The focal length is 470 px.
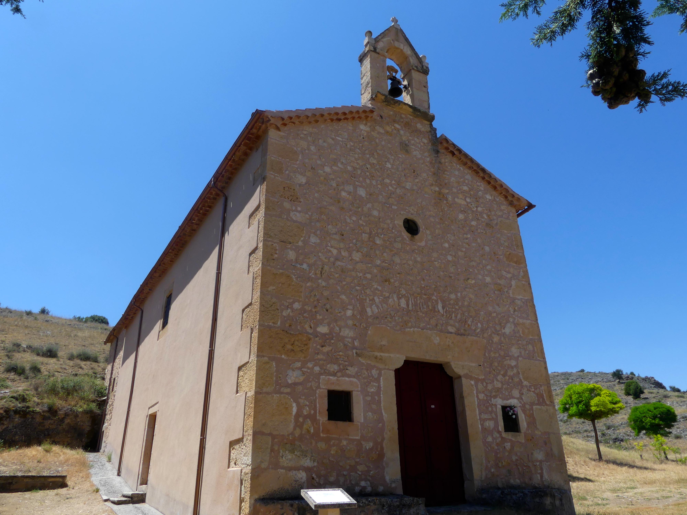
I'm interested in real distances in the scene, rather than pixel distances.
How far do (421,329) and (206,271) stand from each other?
4167 millimetres

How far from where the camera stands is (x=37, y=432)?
1573 cm

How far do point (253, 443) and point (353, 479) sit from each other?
141 cm

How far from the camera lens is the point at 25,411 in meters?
15.7

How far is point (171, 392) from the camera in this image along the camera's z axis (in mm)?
9359

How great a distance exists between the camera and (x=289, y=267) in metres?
6.56

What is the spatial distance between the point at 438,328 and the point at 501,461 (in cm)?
223

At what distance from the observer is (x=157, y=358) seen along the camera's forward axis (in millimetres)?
11289

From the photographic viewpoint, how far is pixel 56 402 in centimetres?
1661

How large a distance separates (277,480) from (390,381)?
2.11 meters

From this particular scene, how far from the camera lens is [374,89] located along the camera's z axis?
8.92m

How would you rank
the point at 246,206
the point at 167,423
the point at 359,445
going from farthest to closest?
the point at 167,423
the point at 246,206
the point at 359,445

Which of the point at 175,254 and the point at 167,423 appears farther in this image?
the point at 175,254

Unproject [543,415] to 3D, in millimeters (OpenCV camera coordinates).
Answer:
(3402, 2681, 7977)

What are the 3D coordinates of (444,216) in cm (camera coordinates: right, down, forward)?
(187, -75, 866)

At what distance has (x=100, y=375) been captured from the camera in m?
22.4

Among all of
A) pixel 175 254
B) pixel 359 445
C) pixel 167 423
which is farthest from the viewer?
pixel 175 254

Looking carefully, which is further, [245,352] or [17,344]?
[17,344]

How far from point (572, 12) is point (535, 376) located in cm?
580

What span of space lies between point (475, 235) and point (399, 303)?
8.21ft

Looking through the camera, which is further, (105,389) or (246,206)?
(105,389)

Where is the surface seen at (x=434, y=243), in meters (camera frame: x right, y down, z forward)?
(1.59, -0.25, 8.23)

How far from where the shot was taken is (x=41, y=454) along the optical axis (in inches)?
525
